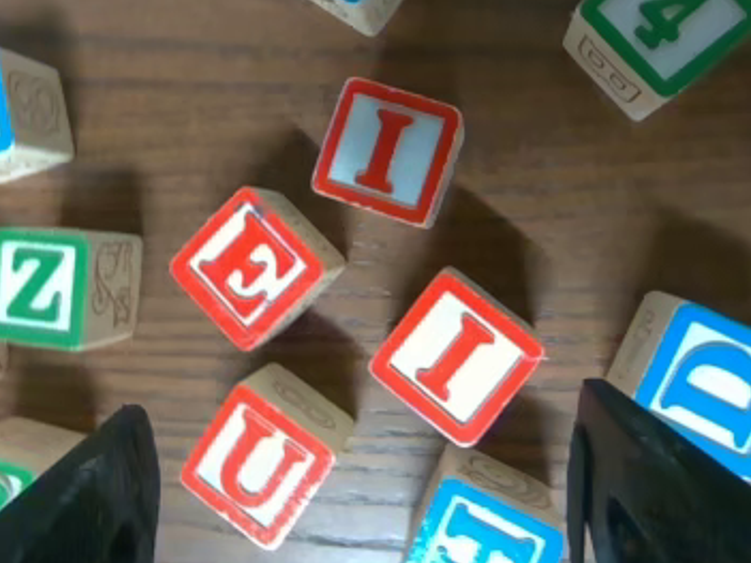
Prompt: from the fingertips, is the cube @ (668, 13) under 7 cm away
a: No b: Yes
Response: a

